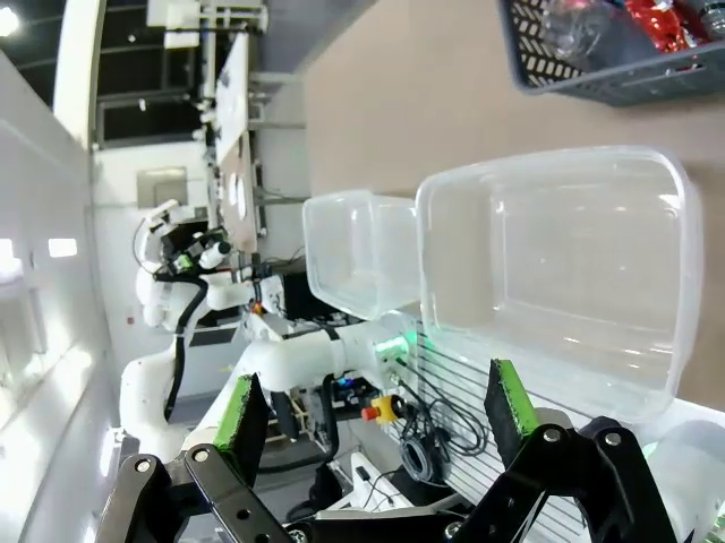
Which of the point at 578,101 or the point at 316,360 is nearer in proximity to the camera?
the point at 578,101

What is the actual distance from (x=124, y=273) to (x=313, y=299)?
3597 millimetres

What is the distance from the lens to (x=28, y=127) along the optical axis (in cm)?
250.2

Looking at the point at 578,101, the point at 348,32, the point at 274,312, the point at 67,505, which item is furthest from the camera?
the point at 67,505

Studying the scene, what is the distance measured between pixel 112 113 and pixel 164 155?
85.5 cm

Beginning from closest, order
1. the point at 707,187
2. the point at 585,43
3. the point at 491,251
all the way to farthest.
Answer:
the point at 707,187, the point at 585,43, the point at 491,251

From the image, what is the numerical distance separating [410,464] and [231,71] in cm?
200.7

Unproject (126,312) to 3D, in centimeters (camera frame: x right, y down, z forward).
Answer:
(-301.7, 41.6, 464.8)

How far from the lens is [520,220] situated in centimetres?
47.1

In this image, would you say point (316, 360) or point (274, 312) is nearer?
point (316, 360)

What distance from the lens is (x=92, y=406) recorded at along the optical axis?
3.765 m

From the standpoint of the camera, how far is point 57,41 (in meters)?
3.149

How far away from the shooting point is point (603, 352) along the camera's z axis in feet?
1.251

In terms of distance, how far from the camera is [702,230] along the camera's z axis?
26.7cm

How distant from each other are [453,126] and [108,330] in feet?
17.638

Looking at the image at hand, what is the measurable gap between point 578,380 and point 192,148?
15.988 feet

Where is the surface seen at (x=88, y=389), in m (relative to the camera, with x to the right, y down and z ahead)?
(-3.053, 1.221, 3.764)

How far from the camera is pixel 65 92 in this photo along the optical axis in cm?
340.5

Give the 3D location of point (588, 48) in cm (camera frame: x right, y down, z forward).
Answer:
(22.5, -23.2, 32.1)

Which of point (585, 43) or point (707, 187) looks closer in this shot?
point (707, 187)

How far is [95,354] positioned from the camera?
4.074 metres

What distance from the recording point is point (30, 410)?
2.426 metres

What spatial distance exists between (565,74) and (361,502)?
1186 mm
